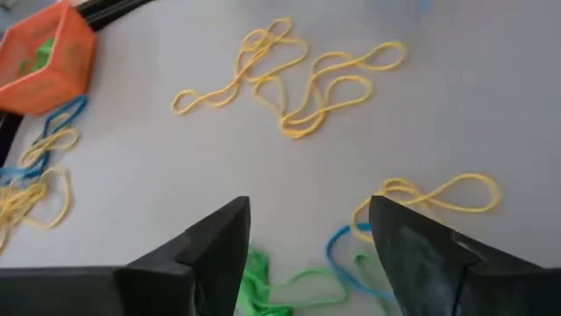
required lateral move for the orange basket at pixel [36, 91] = left
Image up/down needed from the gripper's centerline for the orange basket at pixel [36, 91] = up
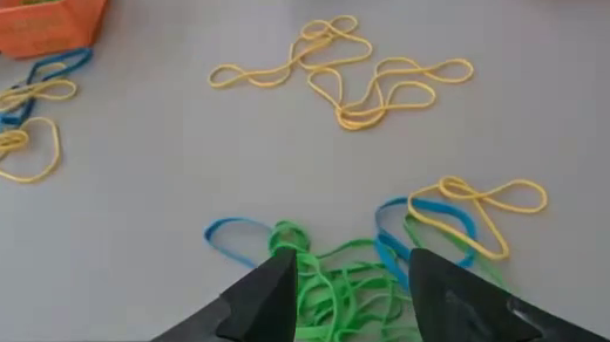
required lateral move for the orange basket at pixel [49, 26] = left
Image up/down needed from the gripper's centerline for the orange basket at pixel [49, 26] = up
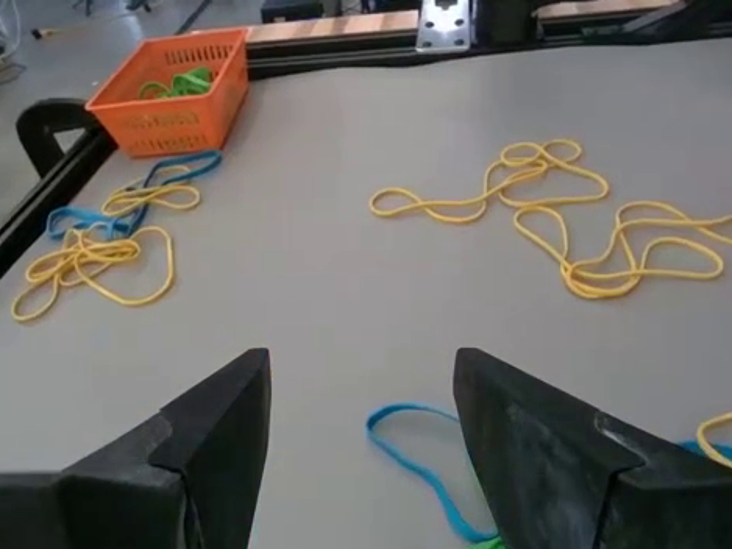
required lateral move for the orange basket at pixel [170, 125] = left
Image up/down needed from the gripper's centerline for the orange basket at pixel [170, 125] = up
